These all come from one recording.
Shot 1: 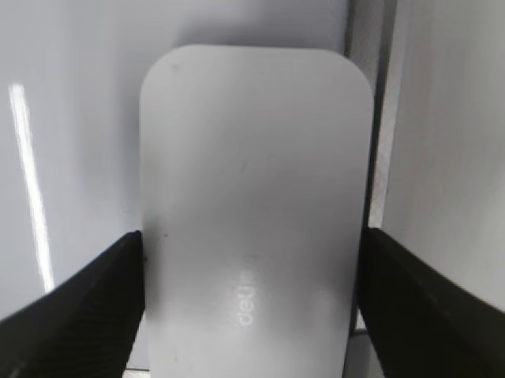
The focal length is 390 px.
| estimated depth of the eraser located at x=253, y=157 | 10.4 cm. |
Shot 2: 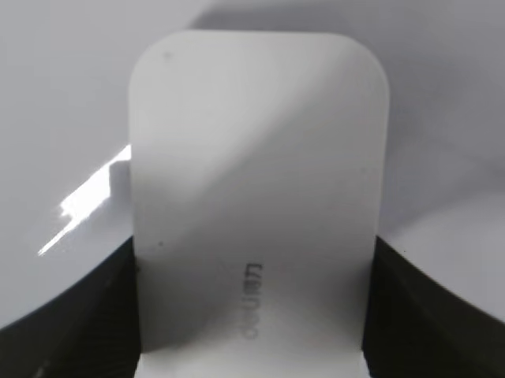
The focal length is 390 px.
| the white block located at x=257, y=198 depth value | 9.5 cm. |
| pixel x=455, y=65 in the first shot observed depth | 13.7 cm. |
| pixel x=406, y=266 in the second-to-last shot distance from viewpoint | 9.4 cm. |
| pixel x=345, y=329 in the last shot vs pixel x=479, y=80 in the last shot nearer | Pixel x=345, y=329 in the last shot. |
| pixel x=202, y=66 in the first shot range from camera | 10.0 cm. |
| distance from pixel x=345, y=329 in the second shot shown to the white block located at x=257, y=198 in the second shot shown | 4.3 cm. |
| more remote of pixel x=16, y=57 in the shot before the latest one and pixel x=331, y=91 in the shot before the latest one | Pixel x=16, y=57 in the shot before the latest one. |
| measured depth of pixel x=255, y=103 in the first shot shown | 10.1 cm. |
